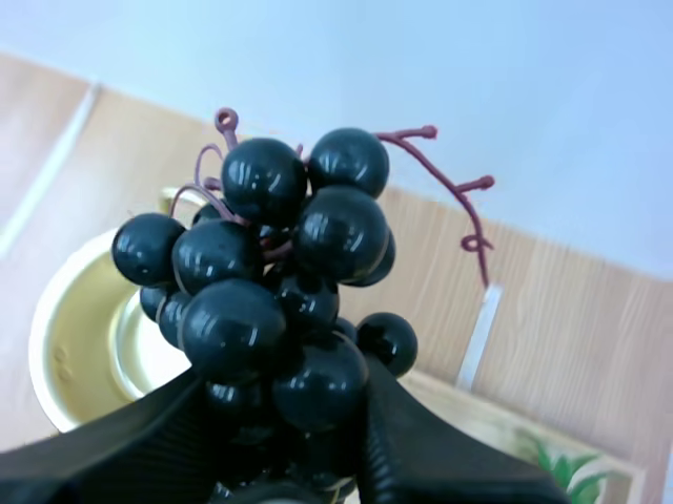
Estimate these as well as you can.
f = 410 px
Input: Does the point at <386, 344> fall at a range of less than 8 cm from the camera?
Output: no
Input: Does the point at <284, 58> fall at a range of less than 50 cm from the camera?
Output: yes
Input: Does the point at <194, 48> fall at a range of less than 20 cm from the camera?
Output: no
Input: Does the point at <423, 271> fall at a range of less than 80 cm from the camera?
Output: yes
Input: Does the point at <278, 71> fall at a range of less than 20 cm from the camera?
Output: no
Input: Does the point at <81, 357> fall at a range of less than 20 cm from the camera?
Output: no
